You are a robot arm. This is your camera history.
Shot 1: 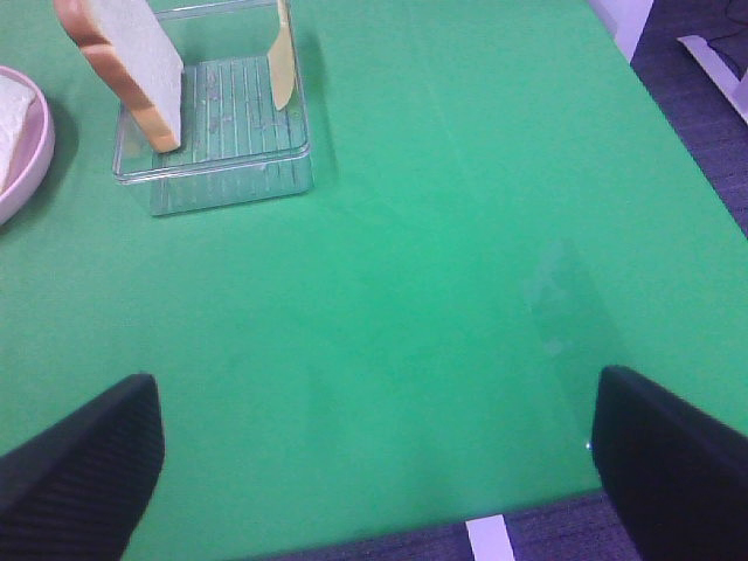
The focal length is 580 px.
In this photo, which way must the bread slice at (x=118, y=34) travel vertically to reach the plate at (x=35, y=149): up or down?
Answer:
down
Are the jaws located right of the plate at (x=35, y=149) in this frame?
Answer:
yes
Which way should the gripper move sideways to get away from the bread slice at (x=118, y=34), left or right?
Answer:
right
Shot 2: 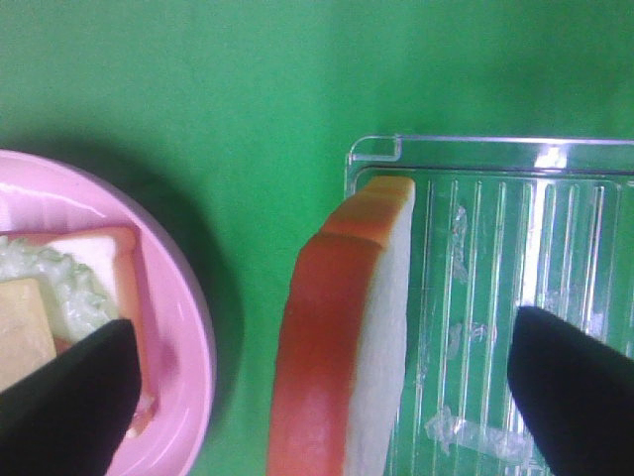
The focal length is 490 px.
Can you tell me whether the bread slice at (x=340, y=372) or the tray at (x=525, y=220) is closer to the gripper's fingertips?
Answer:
the bread slice
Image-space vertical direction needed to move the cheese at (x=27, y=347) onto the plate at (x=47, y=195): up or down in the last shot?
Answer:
up
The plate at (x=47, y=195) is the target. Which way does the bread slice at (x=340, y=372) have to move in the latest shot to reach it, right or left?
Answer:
left
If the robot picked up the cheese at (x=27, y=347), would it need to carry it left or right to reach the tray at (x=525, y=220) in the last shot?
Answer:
right
